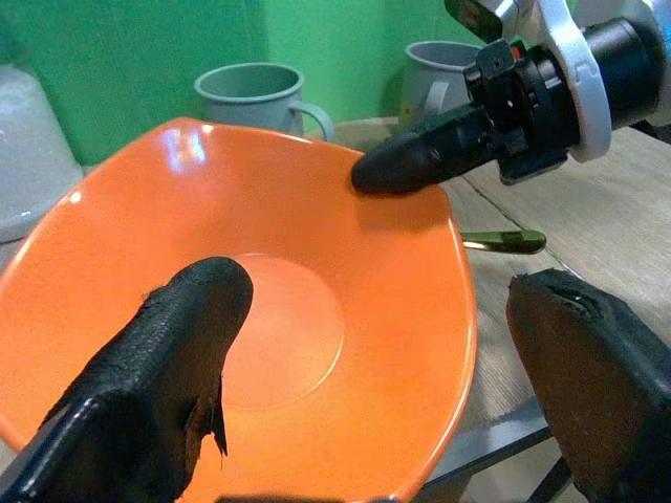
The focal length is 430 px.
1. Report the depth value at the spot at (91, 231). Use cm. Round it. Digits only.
21
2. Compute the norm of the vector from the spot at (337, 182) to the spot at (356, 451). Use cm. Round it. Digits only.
14
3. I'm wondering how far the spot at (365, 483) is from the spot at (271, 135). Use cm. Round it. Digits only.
18
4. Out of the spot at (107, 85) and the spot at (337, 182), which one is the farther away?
spot at (107, 85)
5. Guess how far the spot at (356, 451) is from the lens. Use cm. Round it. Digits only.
15
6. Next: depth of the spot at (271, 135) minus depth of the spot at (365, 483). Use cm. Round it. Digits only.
11
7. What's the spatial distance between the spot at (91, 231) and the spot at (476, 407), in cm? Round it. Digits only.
20
